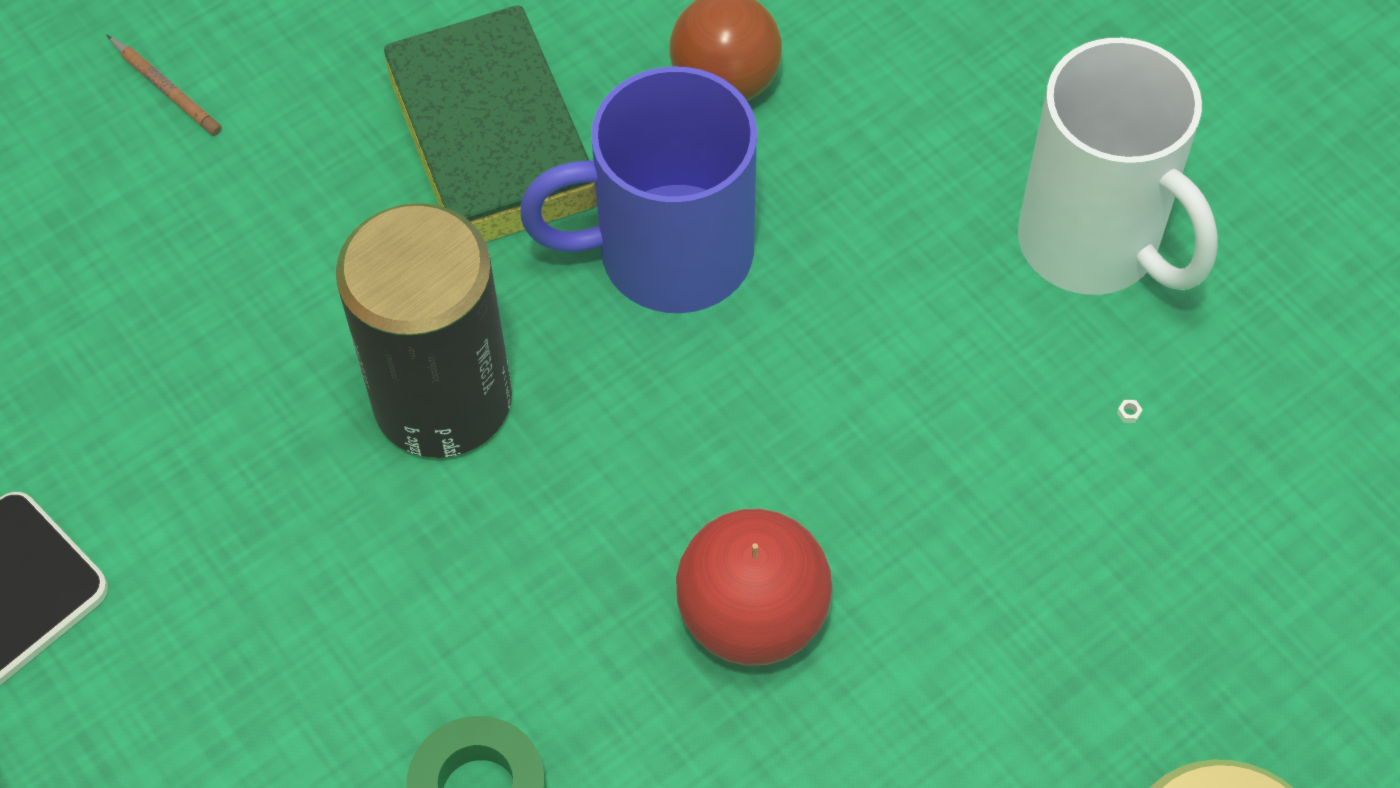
From the look of it, the mug located at <664, 156> is 1088mm from the camera.
Looking through the camera, the sponge located at <487, 119> is about 1101mm away.
Comparing how far the pen located at <167, 87> and the surface at <472, 751> are from the camera, the nearer is the surface at <472, 751>.
The surface at <380, 286> appears at a camera distance of 944mm.
